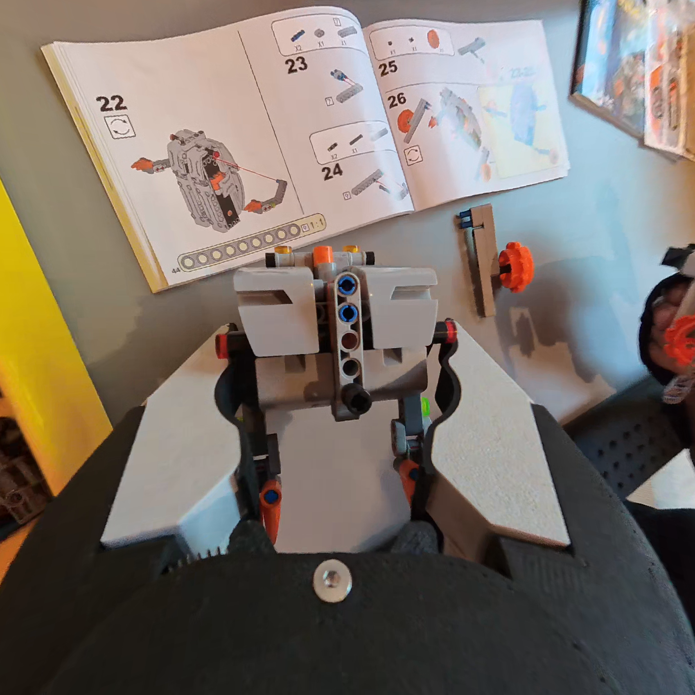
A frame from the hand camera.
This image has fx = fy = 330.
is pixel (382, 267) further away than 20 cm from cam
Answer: no
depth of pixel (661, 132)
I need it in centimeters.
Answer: It's 36.6 cm away.
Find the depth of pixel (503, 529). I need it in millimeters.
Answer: That's 61 mm.
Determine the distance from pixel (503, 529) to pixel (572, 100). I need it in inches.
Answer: 16.0 in or so.
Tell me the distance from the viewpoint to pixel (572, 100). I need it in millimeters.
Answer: I'd estimate 313 mm.
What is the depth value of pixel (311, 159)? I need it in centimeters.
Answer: It's about 20.2 cm away.
